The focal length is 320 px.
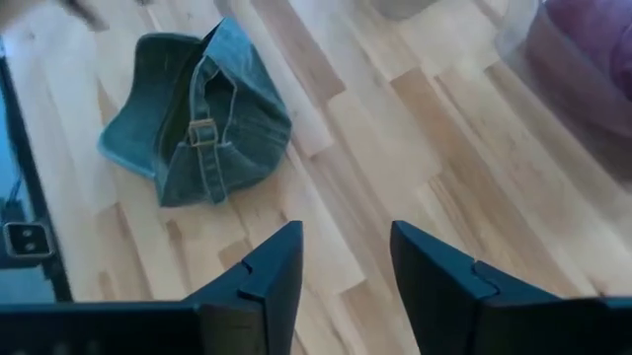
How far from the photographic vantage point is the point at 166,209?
0.39 m

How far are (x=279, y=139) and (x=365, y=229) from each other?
0.438 ft

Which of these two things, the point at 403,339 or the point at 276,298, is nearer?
the point at 276,298

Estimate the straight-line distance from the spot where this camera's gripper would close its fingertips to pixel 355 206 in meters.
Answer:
0.24

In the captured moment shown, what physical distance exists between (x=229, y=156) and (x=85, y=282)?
258mm

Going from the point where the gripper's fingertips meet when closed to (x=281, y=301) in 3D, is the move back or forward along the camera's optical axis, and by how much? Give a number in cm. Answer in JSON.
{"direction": "back", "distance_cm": 3.8}

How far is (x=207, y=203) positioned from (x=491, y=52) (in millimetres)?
368

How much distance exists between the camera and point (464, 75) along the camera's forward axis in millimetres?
358

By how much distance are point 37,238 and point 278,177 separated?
0.30 m

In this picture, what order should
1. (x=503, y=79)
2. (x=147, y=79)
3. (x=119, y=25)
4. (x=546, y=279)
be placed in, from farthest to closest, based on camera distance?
(x=119, y=25), (x=147, y=79), (x=503, y=79), (x=546, y=279)

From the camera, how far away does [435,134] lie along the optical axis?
350mm

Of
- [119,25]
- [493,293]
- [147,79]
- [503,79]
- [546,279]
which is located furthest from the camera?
[119,25]

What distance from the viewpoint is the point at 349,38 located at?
39.3 cm

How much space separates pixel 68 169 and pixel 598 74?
0.59 meters

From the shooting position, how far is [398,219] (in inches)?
13.30

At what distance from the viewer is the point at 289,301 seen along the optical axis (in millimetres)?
81

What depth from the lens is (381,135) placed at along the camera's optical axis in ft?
1.18

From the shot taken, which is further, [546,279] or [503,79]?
[503,79]

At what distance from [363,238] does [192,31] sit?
0.36 meters

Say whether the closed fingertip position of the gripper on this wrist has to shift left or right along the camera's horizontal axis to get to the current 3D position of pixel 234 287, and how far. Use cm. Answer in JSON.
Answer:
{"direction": "left", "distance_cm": 2.7}

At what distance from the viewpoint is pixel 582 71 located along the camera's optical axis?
0.28 m

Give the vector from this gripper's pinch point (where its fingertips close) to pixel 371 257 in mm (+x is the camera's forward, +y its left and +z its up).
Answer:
(225, -43, -63)

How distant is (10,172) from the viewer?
0.42 meters

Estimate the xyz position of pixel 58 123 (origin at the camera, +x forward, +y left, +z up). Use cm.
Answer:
(44.1, 36.4, 7.8)

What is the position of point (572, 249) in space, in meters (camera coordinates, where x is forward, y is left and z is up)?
(0.304, -0.241, -0.067)

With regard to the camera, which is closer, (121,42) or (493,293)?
(493,293)

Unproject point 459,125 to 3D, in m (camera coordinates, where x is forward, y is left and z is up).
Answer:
(0.347, -0.152, 0.059)
